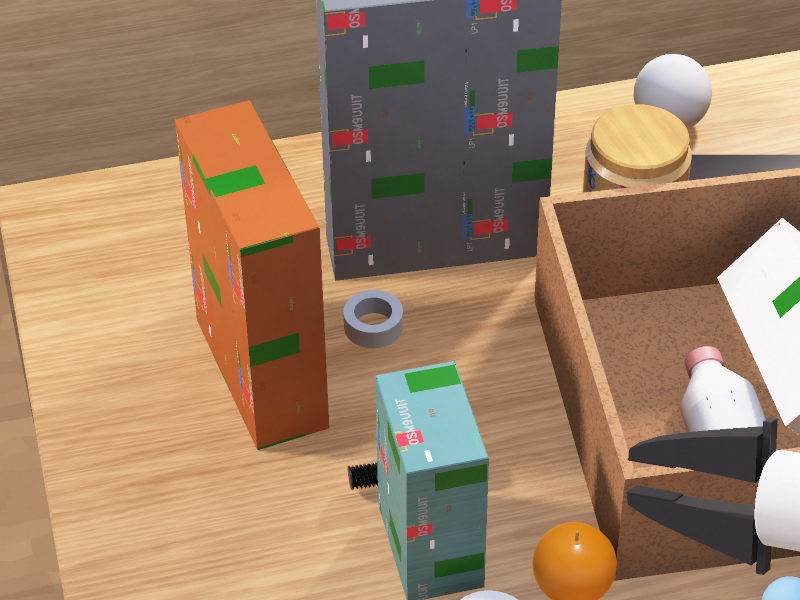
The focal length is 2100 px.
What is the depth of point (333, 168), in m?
1.721
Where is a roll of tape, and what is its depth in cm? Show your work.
Pixel: (373, 332)
Edges: (344, 319), (402, 319)
Apparent span = 402 − 344 = 58 px
Real span ≈ 4.8 cm
Distance from the camera = focal length × real span / apparent span = 2100 × 4.8 / 58 = 173.8 cm
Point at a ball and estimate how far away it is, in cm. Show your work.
Pixel: (675, 87)
Edges: (641, 70), (709, 102)
Apparent span = √((709 − 641)² + (102 − 70)²) = 75 px
Real span ≈ 6.8 cm
Distance from the camera = focal length × real span / apparent span = 2100 × 6.8 / 75 = 190.4 cm
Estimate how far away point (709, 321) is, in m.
1.773
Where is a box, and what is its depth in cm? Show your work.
Pixel: (255, 272)
Edges: (239, 103), (277, 443)
Apparent span = √((277 − 239)² + (443 − 103)²) = 342 px
Real span ≈ 27.3 cm
Distance from the camera = focal length × real span / apparent span = 2100 × 27.3 / 342 = 167.6 cm
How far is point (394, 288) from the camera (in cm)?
180.8
